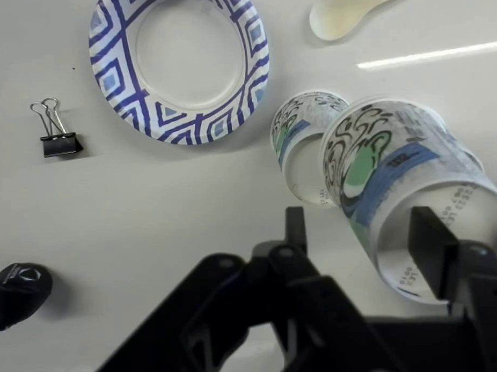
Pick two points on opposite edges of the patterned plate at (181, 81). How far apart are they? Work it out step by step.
Real size ≈ 14.9 cm
Edge pixels: (92, 65), (269, 65)
Apparent size = 269 - 92 = 177 px
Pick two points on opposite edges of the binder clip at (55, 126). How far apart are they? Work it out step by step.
Real size ≈ 5.7 cm
Edge pixels: (47, 97), (64, 154)
Apparent size = √((64 - 47)² + (154 - 97)²) = 59 px
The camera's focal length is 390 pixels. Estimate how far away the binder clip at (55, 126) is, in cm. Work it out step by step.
Distance = focal length · real size / apparent size = 390 · 5.7 / 59 = 37.7 cm
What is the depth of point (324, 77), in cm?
37.3
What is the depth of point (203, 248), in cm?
43.8
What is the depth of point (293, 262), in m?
0.12
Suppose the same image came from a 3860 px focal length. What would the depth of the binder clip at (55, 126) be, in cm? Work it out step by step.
Distance = focal length · real size / apparent size = 3860 · 5.7 / 59 = 372.9 cm
